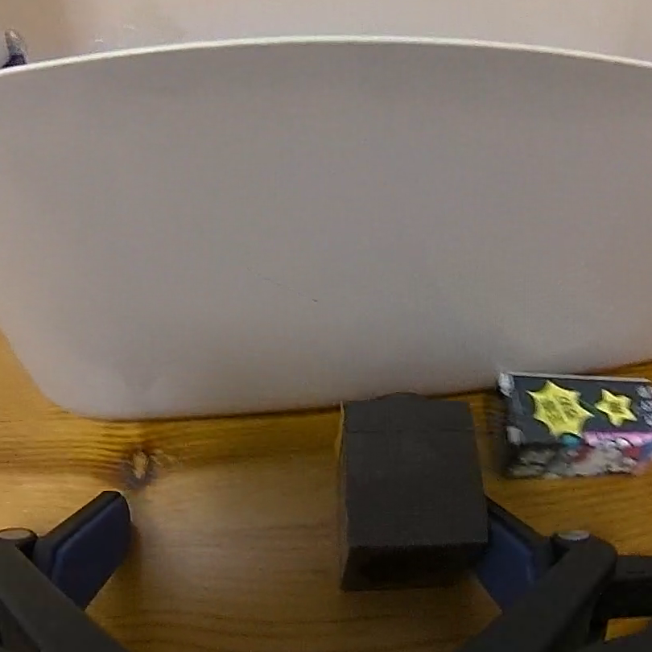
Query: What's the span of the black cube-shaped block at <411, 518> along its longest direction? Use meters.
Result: About 0.046 meters
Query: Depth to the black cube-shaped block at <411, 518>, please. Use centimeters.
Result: About 12.3 centimeters
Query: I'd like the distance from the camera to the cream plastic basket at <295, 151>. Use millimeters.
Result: About 98 millimeters
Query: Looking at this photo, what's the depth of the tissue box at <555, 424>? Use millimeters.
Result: About 153 millimeters
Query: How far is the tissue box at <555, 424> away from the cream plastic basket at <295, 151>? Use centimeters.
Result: About 10.4 centimeters
